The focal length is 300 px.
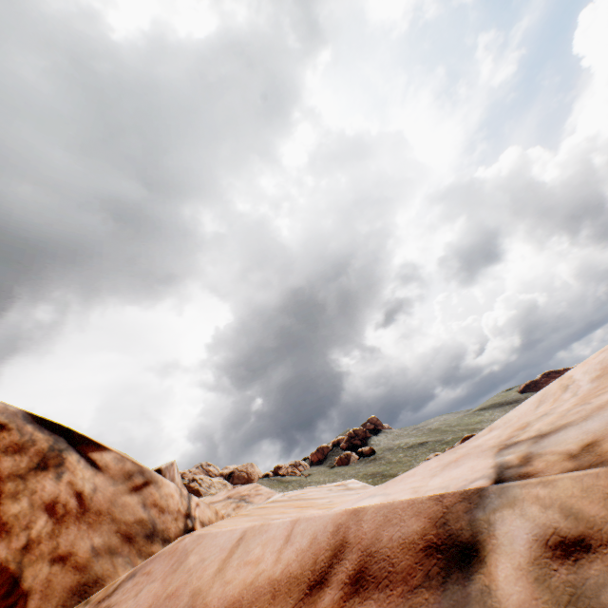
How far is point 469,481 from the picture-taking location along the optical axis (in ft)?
9.66

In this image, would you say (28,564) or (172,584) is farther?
(28,564)

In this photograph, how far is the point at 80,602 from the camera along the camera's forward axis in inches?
181

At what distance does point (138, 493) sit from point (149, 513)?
0.49m

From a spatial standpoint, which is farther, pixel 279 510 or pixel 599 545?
pixel 279 510

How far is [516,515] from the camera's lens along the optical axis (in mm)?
1893

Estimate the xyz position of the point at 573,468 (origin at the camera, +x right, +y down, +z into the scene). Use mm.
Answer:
(1950, 1193, 2201)

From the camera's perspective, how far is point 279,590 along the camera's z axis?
2.43 metres

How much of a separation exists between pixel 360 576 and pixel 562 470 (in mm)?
1665

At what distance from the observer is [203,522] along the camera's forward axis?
796cm

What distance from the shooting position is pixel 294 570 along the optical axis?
99.9 inches

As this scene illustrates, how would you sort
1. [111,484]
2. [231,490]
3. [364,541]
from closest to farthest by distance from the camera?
1. [364,541]
2. [111,484]
3. [231,490]

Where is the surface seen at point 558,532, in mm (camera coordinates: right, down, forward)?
(1396, 1255, 1670)

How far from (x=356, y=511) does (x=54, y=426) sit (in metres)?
6.61

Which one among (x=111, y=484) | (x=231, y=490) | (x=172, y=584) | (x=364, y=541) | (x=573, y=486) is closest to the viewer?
(x=573, y=486)

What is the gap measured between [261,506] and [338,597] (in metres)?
5.49

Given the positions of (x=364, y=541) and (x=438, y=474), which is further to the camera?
(x=438, y=474)

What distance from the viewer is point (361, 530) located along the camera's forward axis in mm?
2525

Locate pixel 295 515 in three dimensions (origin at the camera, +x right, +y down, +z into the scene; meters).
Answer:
(-0.15, 3.80, 5.46)

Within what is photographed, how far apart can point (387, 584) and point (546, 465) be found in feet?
5.31

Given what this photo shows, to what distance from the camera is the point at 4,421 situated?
5465 millimetres

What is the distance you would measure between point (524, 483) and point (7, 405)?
7.92 m

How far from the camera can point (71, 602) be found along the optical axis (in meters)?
4.52
